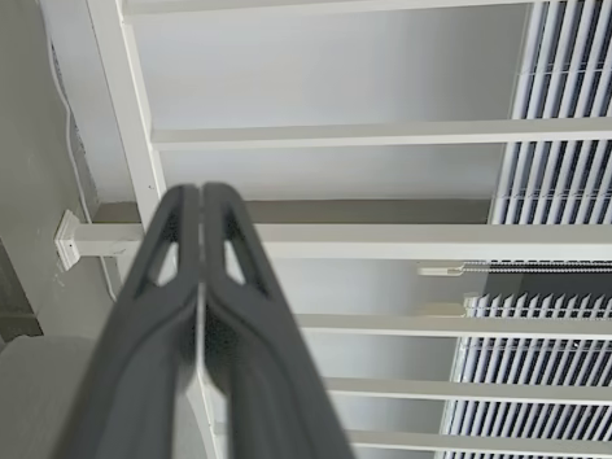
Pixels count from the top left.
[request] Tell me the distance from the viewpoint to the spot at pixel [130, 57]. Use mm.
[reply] It's 743mm away.
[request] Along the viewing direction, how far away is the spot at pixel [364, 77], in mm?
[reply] I'd say 1067mm.
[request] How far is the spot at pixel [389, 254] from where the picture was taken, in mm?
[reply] Roughly 991mm.
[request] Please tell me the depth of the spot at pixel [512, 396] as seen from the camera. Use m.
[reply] I'd say 1.243m.
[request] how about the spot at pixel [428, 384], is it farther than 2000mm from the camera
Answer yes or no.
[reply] No.
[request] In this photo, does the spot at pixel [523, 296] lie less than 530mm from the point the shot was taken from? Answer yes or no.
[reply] No.
